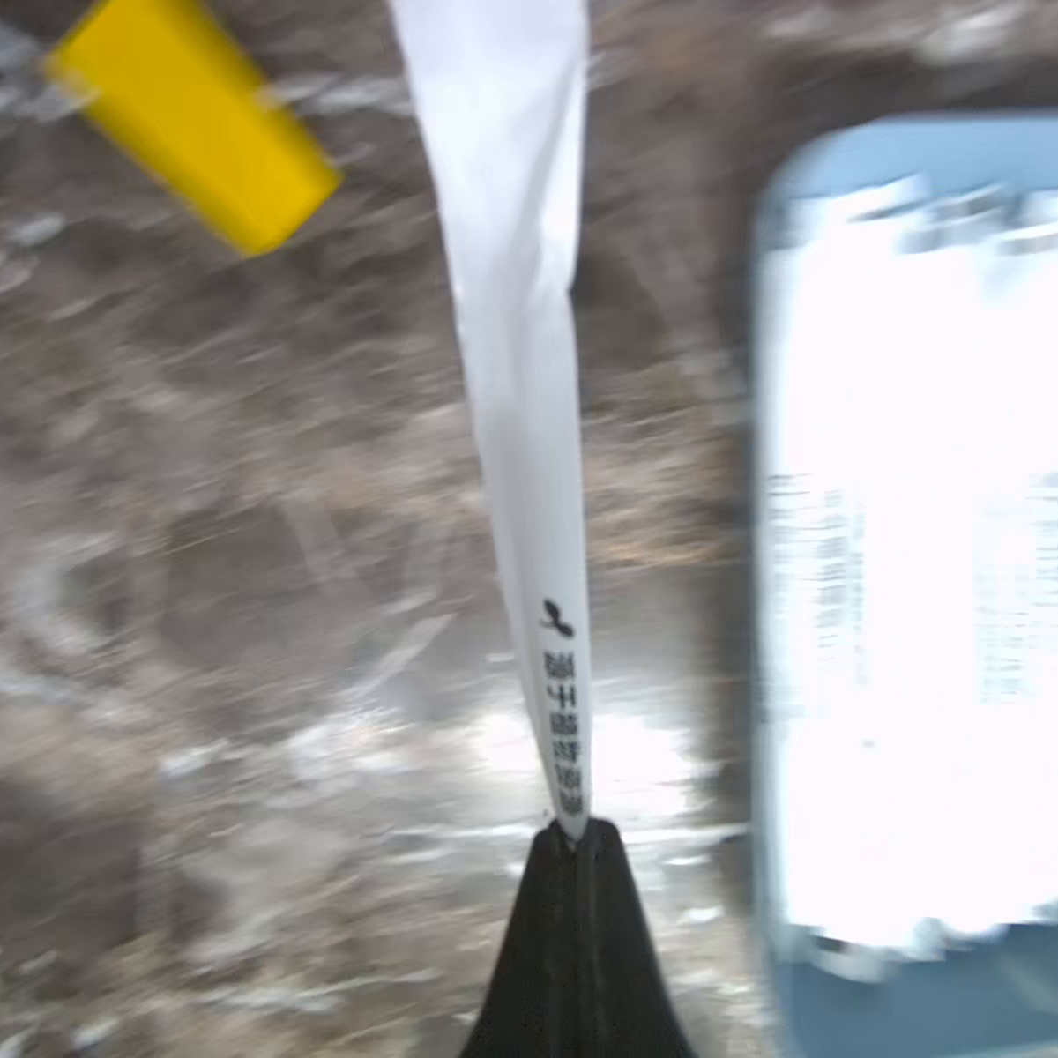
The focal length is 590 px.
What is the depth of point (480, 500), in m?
0.196
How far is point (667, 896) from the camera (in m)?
0.224
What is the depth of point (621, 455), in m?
0.198
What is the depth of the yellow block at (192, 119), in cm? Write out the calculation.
Physical size ≈ 3.9 cm
Edge pixels: (142, 170), (252, 61)
Size in the image = sqrt((252 - 142)^2 + (170 - 61)^2) = 155 px
Distance from the camera = focal length * physical size / size in the image = 590 * 3.9 / 155 = 14.8 cm
